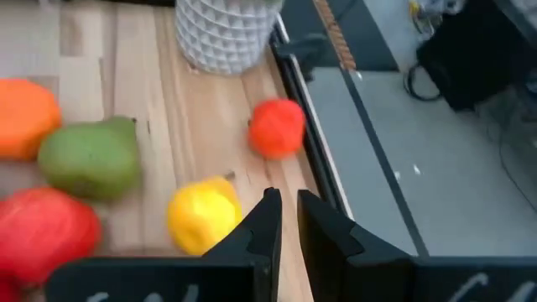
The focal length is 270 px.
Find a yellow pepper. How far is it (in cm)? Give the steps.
Position in the image: (204, 206)
Opposite edges: (169, 230), (239, 201)
Apparent size = sqrt((239 - 169)**2 + (230 - 201)**2) = 76 px
Actual size ~ 7.0 cm
Depth = focal length * actual size / apparent size = 270 * 7.0 / 76 = 24.9 cm
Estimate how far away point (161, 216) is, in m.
0.292
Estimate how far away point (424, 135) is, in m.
1.767
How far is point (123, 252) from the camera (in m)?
0.266
